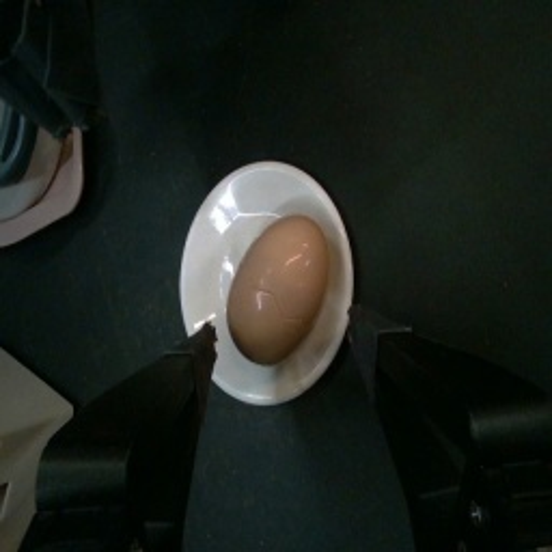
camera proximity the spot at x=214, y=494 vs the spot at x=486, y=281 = the spot at x=486, y=281
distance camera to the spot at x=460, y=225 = 6.7 inches
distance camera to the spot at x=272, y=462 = 7.6 inches
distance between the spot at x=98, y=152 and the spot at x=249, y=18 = 5.1 inches
